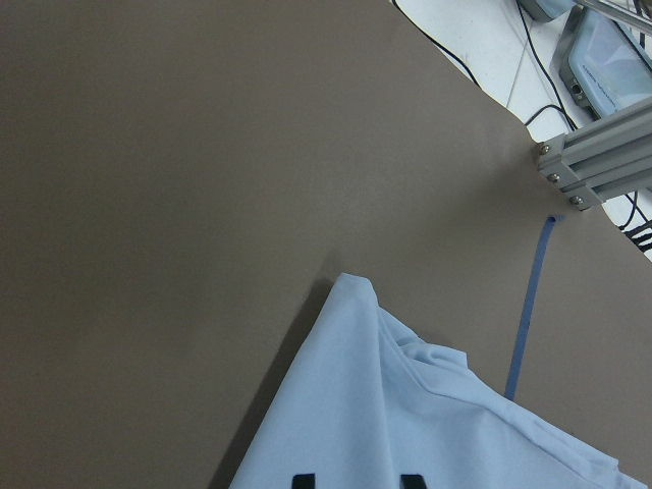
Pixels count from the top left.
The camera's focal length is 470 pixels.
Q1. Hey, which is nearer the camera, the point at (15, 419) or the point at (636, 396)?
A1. The point at (15, 419) is the nearer one.

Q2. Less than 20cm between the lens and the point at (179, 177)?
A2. No.

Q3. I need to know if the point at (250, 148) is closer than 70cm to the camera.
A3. Yes.

